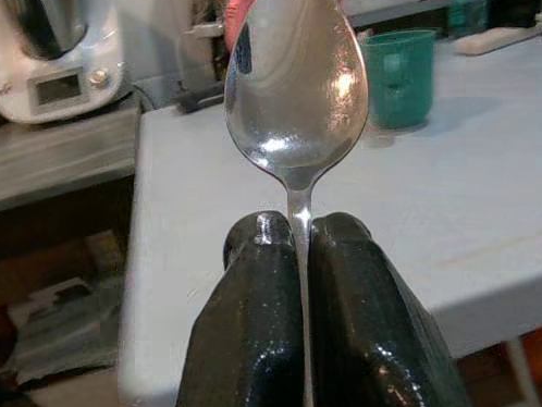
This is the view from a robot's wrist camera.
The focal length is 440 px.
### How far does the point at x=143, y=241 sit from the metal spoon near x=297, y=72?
Close to 11.3 in.

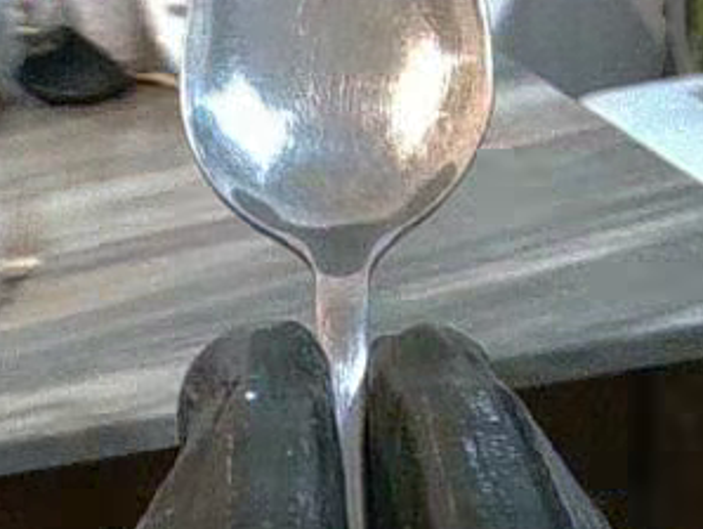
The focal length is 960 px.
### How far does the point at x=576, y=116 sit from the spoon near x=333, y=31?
Close to 20.9 in.

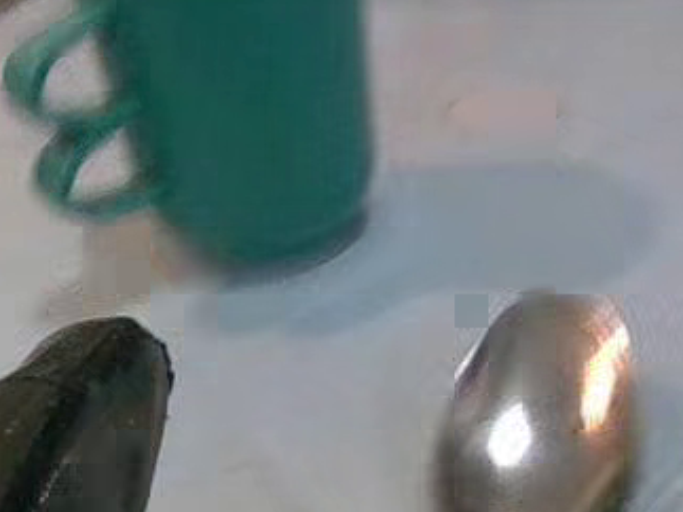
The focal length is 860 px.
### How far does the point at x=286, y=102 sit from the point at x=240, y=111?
Close to 0.5 in.

